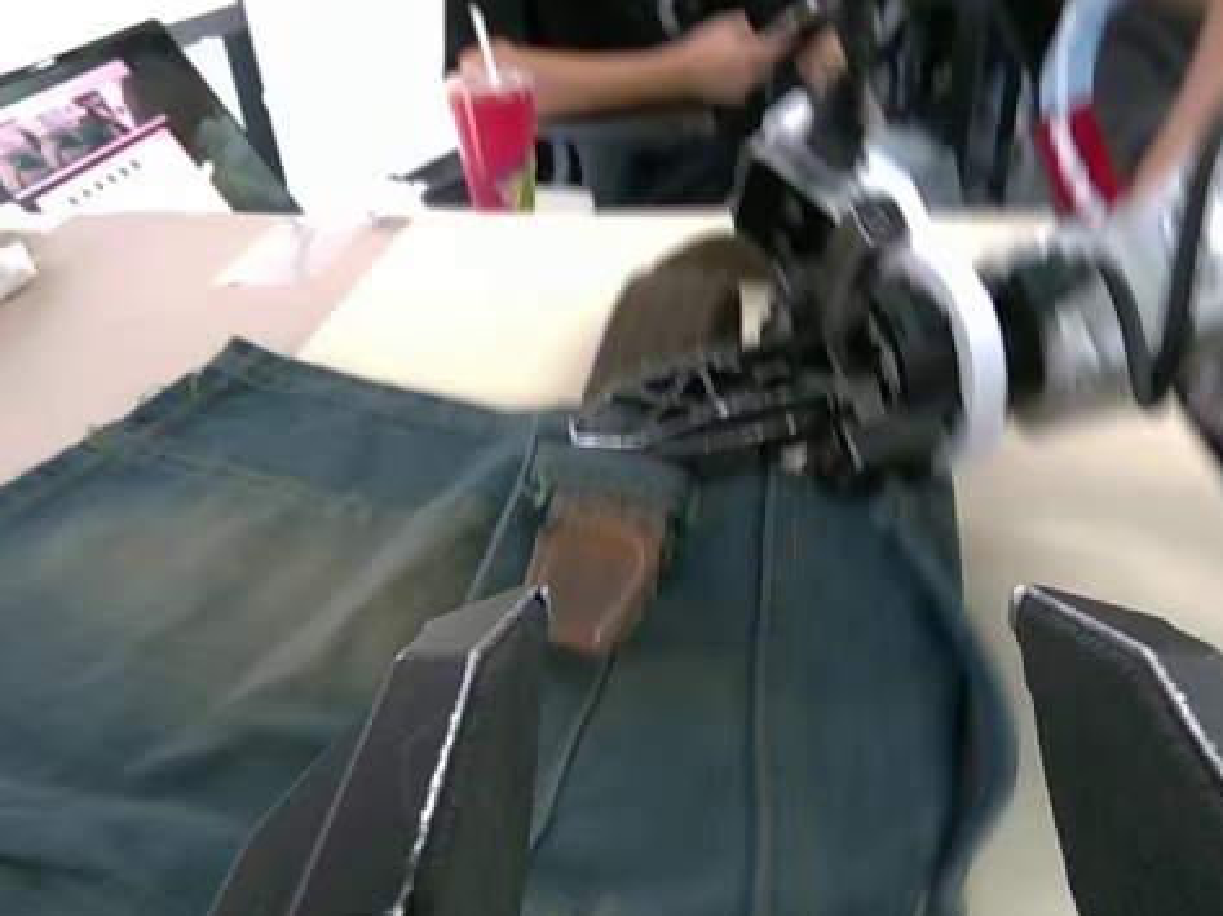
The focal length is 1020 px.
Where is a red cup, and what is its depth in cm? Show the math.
Pixel: (500, 185)
Endpoints: (461, 146), (535, 138)
Apparent size = √((535 - 461)² + (146 - 138)²) = 74 px
Actual size ≈ 7.4 cm
Distance from the camera = focal length × actual size / apparent size = 1020 × 7.4 / 74 = 102.0 cm
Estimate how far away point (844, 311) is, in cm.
30.7
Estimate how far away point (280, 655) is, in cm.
31.2
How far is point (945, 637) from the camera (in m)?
0.295
